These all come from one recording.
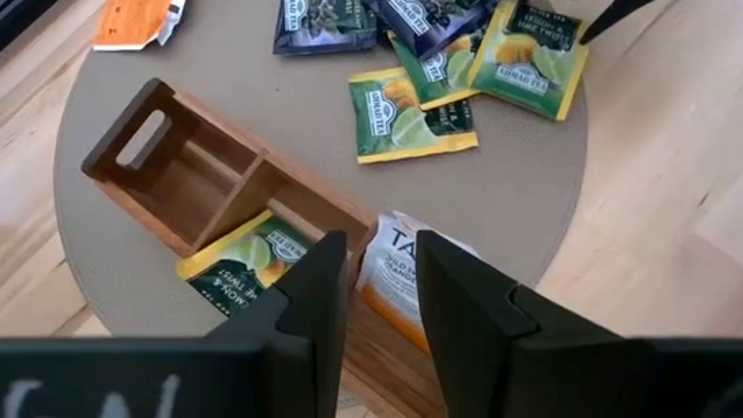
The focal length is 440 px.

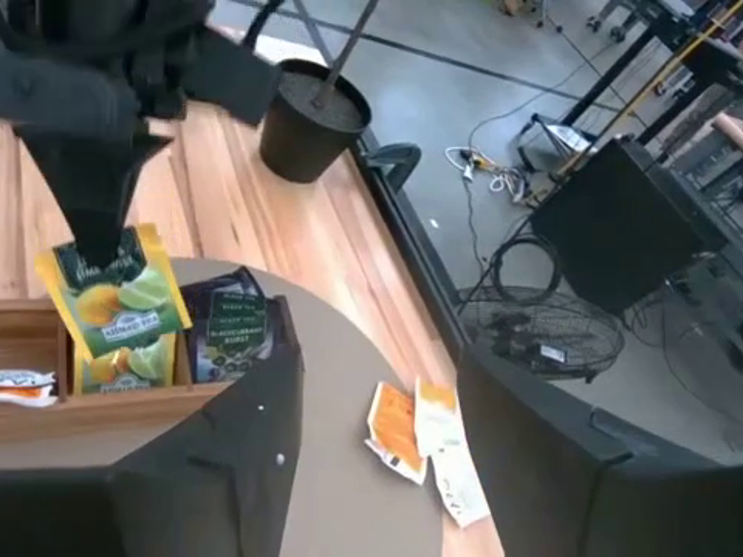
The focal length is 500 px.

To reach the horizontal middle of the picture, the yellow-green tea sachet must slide right.
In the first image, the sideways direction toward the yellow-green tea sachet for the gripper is right.
